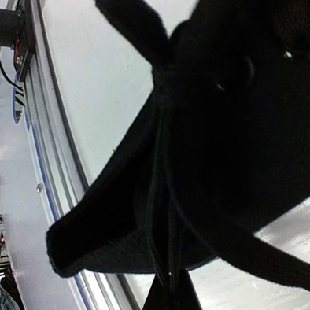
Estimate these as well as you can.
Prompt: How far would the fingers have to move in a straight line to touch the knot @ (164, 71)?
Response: Around 3.0 in to the knot @ (164, 71).

